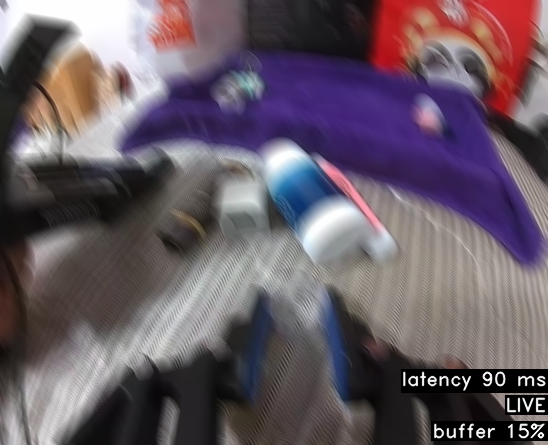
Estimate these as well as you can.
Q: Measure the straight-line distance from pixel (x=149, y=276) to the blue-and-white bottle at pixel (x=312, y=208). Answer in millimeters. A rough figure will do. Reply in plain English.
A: The blue-and-white bottle at pixel (x=312, y=208) lies at a distance from pixel (x=149, y=276) of about 102 mm.
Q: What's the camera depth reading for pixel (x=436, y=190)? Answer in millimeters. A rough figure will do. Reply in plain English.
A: Pixel (x=436, y=190) appears at a camera distance of 155 mm.
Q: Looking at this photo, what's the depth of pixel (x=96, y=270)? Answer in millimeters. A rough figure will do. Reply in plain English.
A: Seen from the camera, pixel (x=96, y=270) lies at a depth of 143 mm.
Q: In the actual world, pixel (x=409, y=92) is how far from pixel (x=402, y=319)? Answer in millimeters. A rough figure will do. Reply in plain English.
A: The straight-line distance between pixel (x=409, y=92) and pixel (x=402, y=319) is 292 mm.
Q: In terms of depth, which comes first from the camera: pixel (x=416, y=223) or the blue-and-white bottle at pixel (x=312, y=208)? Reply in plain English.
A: When pixel (x=416, y=223) and the blue-and-white bottle at pixel (x=312, y=208) are compared by distance to the camera, the closer is the blue-and-white bottle at pixel (x=312, y=208).
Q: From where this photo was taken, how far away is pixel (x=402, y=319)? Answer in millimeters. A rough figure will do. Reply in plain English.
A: The camera is separated from pixel (x=402, y=319) by 112 mm.
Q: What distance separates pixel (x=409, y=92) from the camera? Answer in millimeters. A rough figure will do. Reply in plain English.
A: From the lens, pixel (x=409, y=92) is about 272 mm away.
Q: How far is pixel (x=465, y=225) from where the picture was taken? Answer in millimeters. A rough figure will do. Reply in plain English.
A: Pixel (x=465, y=225) is at a depth of 147 mm.
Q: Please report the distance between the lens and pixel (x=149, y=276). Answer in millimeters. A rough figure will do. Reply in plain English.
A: The z-distance from the camera to pixel (x=149, y=276) is 139 mm.
